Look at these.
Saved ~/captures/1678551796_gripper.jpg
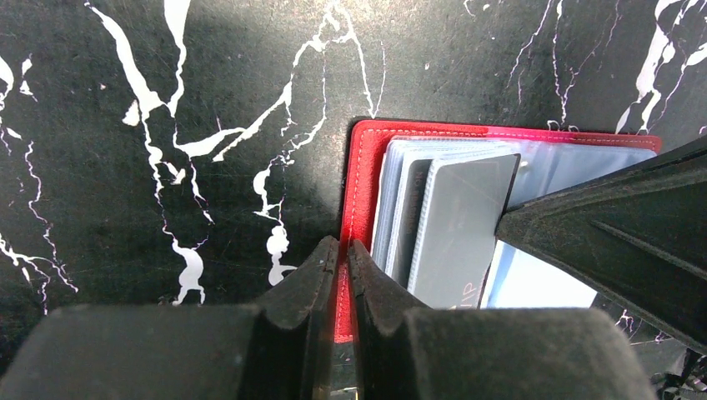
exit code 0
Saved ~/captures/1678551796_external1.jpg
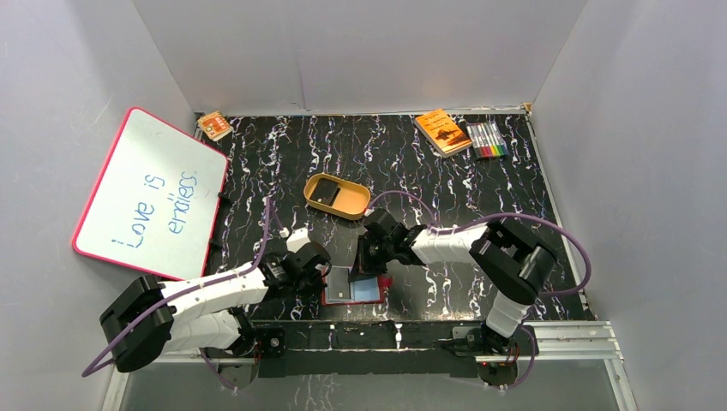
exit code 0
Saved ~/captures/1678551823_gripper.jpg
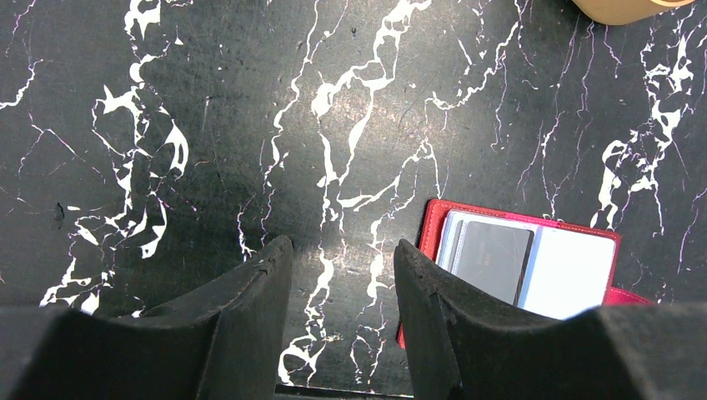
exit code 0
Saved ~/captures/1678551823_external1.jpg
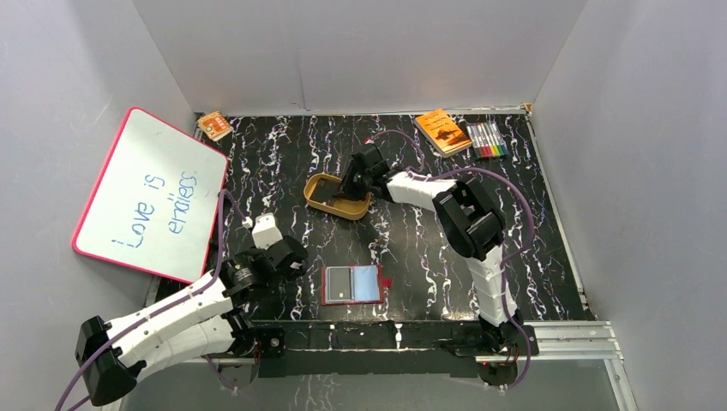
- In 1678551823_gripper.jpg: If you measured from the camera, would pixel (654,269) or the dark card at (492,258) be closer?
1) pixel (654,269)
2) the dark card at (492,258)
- 2)
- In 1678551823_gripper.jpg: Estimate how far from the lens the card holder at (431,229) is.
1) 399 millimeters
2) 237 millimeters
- 2)
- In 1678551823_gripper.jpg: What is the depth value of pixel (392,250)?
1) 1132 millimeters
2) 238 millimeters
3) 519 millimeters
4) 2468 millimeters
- 2)
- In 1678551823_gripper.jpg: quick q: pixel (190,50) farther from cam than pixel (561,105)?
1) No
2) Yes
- 1)
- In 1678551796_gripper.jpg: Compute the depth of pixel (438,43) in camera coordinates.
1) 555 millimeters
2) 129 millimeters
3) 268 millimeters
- 2)
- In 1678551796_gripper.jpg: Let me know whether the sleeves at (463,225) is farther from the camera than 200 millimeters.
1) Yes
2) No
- 2)
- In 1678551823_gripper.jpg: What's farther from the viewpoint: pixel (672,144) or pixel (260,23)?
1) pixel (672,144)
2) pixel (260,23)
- 1)
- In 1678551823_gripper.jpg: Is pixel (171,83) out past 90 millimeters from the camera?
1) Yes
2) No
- 1)
